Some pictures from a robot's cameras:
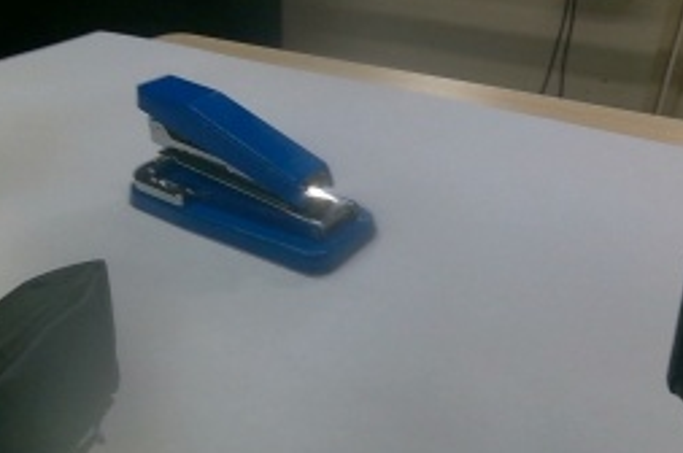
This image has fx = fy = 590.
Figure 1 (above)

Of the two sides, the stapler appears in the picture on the left.
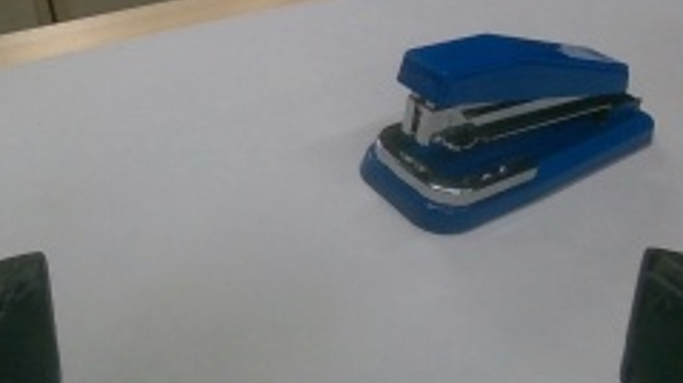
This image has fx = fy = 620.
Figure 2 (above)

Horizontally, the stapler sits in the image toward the right.
